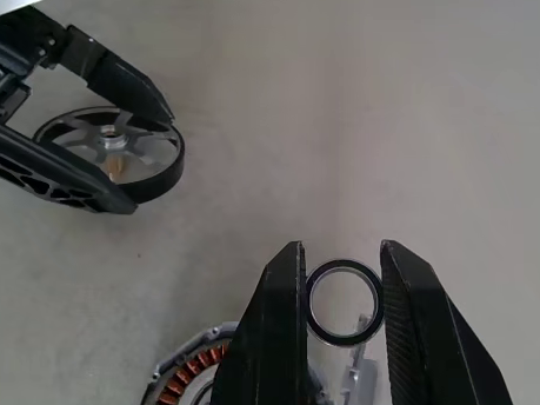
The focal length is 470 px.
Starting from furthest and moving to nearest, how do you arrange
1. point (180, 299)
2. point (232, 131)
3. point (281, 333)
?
1. point (232, 131)
2. point (180, 299)
3. point (281, 333)

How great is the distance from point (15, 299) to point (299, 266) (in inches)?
8.19

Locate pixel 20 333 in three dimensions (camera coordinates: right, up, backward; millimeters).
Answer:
(-124, -65, -236)

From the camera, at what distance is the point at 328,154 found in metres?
0.338

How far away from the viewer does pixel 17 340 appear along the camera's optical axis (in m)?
0.234

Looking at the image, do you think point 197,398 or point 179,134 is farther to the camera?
point 179,134

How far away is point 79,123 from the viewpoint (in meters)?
0.275

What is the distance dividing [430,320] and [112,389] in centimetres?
20.2

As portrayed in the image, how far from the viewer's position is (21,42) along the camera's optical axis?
0.674 ft

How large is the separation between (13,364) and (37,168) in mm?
95

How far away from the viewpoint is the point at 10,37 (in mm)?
201

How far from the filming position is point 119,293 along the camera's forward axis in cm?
25.7

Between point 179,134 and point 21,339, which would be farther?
point 179,134

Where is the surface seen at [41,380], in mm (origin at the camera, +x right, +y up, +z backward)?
(-109, -85, -227)

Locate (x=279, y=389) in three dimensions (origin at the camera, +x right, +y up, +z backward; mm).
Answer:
(1, -26, -64)

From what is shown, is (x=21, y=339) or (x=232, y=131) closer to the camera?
(x=21, y=339)

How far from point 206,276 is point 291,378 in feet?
0.701

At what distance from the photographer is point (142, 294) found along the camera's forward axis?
10.24 inches

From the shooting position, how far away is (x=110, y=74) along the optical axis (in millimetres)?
267

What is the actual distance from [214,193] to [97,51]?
0.109m

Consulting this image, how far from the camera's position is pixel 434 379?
0.216 feet

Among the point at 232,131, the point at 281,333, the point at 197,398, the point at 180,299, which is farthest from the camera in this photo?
the point at 232,131

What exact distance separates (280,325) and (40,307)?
8.31 inches
